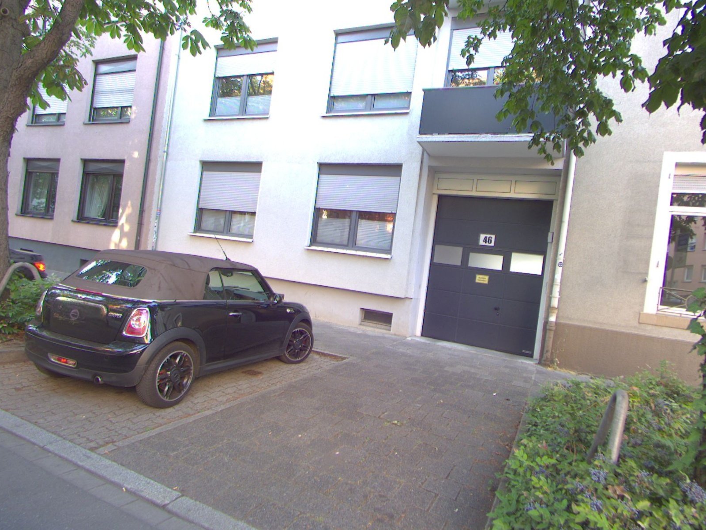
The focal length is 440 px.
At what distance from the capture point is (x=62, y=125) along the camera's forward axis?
14.6 metres

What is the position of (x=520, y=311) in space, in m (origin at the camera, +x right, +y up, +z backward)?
(3.39, -0.90, -8.67)

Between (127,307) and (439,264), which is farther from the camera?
(439,264)

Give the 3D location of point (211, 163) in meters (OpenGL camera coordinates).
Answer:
(-3.77, 2.61, -11.81)

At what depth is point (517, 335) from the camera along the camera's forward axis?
865 centimetres

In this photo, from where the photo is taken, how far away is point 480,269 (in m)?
9.07

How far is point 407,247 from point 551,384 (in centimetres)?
379

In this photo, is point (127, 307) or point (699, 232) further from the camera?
point (699, 232)

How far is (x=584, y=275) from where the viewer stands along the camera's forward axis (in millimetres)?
7638

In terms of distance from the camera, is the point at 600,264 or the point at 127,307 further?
the point at 600,264

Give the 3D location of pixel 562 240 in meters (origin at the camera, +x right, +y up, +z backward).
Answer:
(3.77, 0.42, -7.74)

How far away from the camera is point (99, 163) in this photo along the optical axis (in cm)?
1389

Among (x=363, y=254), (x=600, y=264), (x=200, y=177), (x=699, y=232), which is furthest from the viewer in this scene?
(x=699, y=232)

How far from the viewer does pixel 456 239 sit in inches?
367

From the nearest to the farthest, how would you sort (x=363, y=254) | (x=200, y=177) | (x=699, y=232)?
(x=363, y=254) → (x=200, y=177) → (x=699, y=232)

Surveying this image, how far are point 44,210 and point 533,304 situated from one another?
1603 cm

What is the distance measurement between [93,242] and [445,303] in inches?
429

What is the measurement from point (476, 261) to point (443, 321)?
1430 millimetres

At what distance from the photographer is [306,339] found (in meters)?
6.56

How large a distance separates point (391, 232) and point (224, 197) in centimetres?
478

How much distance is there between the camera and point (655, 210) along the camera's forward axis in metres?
7.21

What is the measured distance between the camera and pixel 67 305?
13.8 feet

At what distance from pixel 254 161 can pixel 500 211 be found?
19.9ft
